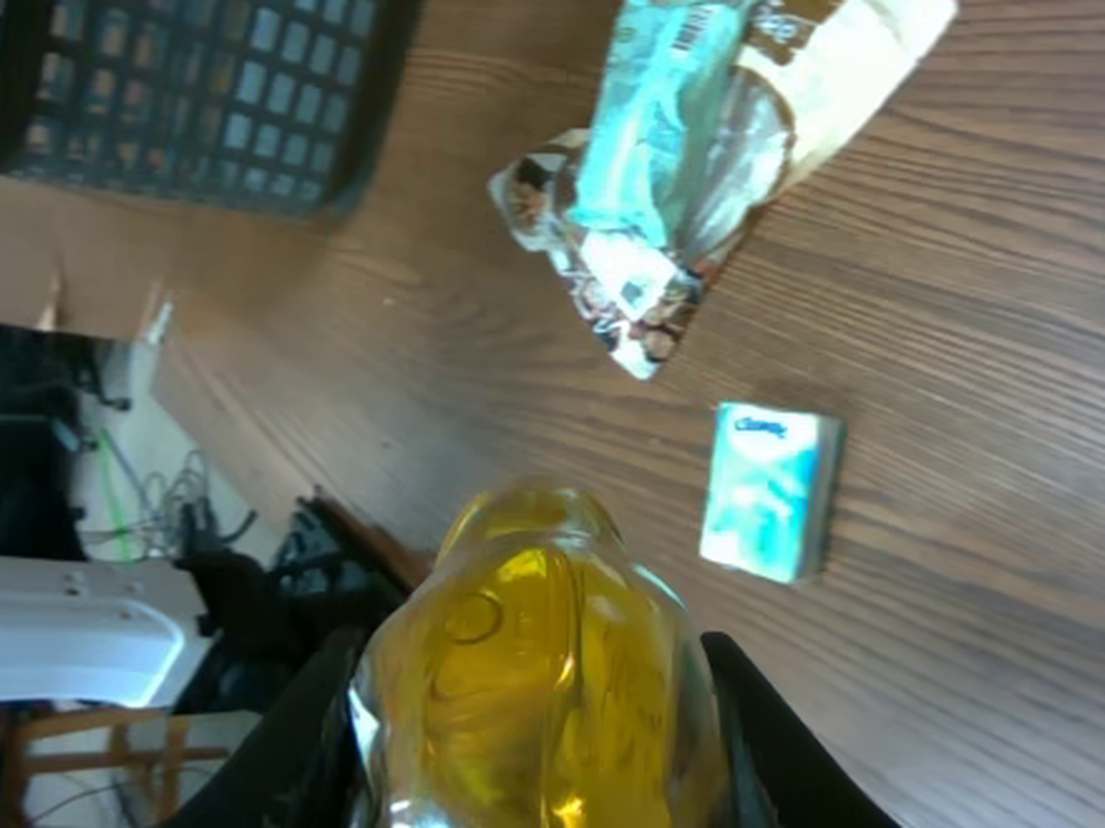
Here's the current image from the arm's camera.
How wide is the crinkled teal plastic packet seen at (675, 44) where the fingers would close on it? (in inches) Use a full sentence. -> Width-wise, the crinkled teal plastic packet seen at (675, 44) comes in at 2.3 in.
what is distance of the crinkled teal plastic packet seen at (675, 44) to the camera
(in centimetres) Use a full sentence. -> The distance between the lens and the crinkled teal plastic packet seen at (675, 44) is 38.3 cm.
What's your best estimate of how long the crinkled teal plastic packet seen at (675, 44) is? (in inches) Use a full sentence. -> The true length of the crinkled teal plastic packet seen at (675, 44), not its pixel size, is 4.5 in.
